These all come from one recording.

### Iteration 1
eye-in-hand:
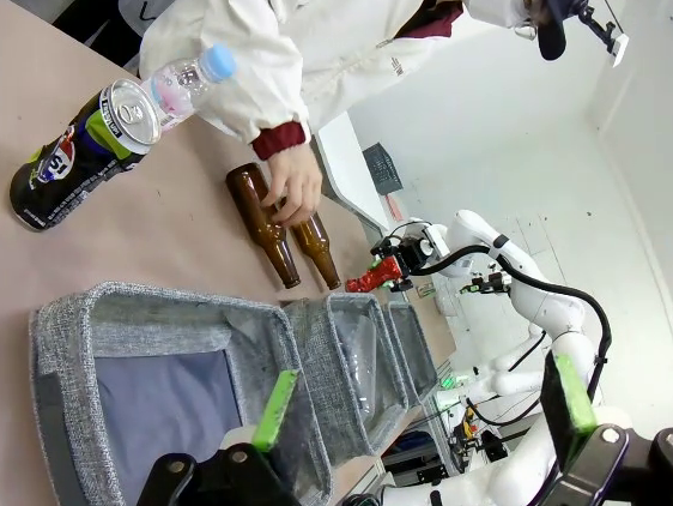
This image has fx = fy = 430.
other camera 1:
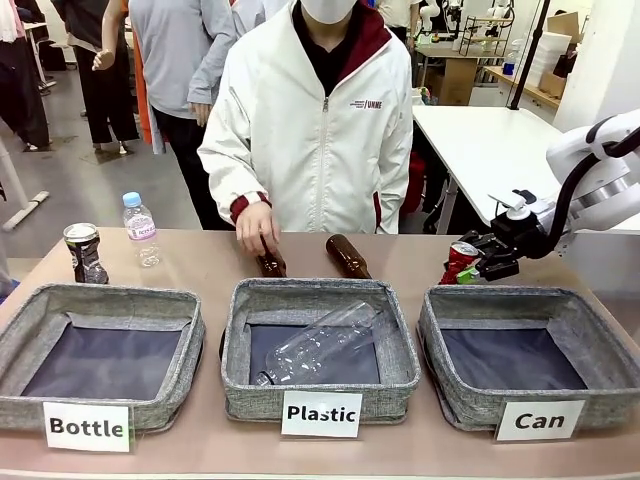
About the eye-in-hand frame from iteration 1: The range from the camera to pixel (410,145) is 309.7 centimetres.
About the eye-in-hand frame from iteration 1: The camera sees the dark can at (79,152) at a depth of 25.5 centimetres.

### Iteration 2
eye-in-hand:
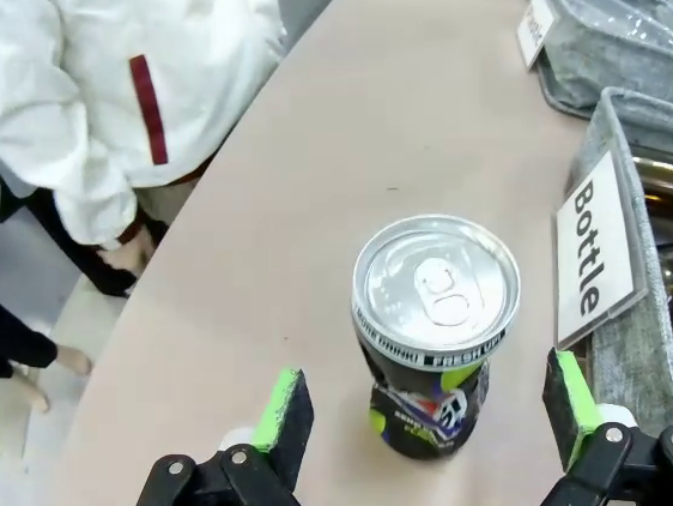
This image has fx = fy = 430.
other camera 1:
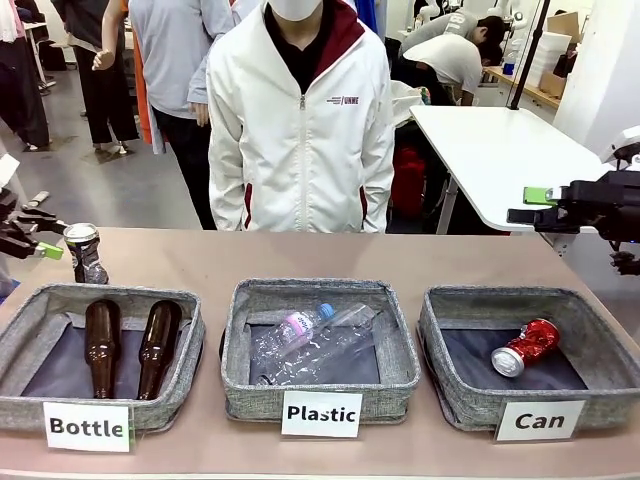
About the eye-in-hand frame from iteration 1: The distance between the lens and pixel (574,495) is 6.7 centimetres.
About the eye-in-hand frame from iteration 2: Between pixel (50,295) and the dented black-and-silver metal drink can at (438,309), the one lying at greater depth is pixel (50,295).
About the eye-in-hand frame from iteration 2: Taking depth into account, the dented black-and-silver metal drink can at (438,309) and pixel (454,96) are 34.6 centimetres apart.
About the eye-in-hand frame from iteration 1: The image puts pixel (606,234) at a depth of 307.0 centimetres.
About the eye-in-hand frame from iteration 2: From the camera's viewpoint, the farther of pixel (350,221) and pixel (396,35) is pixel (396,35).
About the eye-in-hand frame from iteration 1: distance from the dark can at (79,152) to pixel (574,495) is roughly 31.3 centimetres
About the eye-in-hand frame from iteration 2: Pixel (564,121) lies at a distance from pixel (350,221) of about 24.9 centimetres.
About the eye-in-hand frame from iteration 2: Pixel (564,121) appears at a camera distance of 37.9 centimetres.
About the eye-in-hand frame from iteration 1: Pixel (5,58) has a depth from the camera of 28.9 centimetres.
